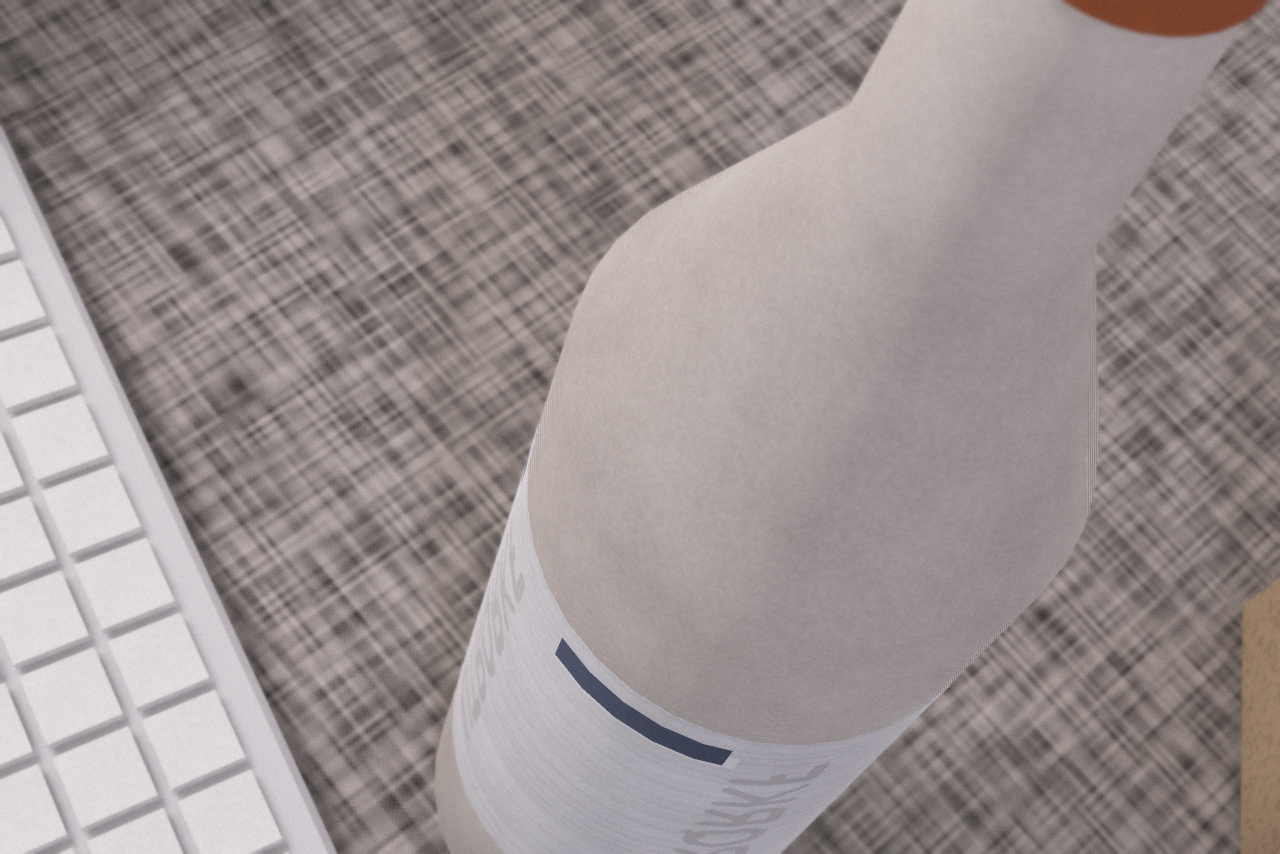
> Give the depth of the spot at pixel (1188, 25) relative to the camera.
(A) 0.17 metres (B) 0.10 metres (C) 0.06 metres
(A) 0.17 metres
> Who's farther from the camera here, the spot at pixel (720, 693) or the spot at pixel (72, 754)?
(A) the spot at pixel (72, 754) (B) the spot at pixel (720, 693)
(A) the spot at pixel (72, 754)
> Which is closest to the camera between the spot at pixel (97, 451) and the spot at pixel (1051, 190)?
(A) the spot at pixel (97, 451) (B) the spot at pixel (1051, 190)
(B) the spot at pixel (1051, 190)
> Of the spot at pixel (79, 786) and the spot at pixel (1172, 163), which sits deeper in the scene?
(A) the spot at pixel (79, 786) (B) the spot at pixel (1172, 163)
(B) the spot at pixel (1172, 163)
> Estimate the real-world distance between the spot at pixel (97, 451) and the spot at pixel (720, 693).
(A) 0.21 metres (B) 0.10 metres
(A) 0.21 metres
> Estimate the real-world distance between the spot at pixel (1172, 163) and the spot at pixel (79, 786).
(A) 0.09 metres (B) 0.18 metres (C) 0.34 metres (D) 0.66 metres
(C) 0.34 metres
